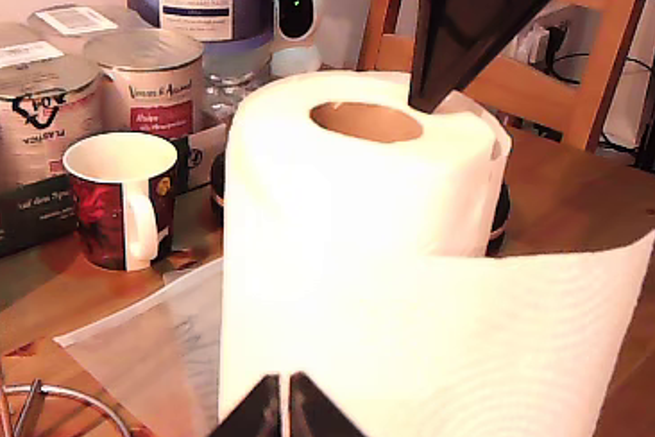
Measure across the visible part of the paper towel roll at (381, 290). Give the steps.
True size ≈ 13.8 cm
Endpoints: (224, 242), (613, 362)
Size in the image = √((613 - 224)² + (362 - 242)²) = 407 px
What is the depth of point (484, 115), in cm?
32.3
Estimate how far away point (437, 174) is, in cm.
27.4
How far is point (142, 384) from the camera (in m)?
0.49
